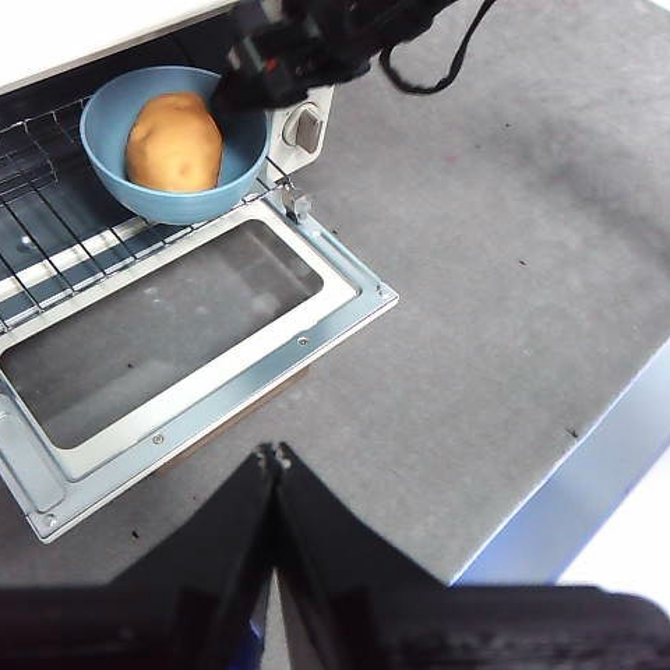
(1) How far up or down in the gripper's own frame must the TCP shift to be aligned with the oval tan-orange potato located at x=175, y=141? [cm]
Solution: up 4.5
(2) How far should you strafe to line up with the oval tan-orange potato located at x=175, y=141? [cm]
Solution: left 6.3
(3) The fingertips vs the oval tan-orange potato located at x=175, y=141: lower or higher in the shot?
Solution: lower
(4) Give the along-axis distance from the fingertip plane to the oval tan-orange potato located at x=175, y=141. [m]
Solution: 0.315
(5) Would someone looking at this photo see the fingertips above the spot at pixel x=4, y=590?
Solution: yes
